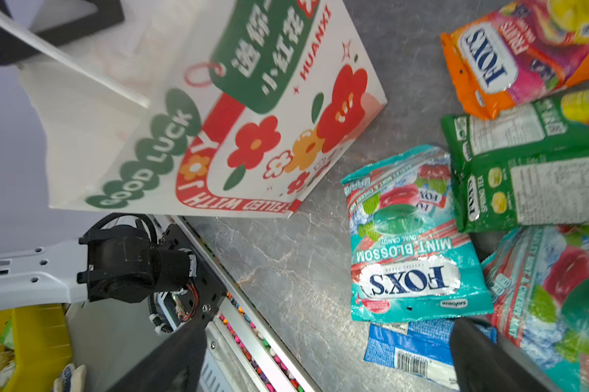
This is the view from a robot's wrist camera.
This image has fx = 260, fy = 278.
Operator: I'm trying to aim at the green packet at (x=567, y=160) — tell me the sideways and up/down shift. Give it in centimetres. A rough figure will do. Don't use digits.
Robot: twenty centimetres to the right, then one centimetre up
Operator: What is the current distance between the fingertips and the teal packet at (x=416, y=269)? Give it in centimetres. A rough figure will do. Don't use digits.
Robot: nineteen centimetres
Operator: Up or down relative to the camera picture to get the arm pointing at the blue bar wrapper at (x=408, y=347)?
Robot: down
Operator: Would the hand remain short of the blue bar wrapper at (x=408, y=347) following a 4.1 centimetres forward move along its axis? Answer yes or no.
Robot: yes
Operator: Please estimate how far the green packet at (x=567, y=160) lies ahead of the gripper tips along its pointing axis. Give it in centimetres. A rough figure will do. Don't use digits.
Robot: fourteen centimetres
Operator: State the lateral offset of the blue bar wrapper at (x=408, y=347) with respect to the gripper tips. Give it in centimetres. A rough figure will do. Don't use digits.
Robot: eight centimetres to the right
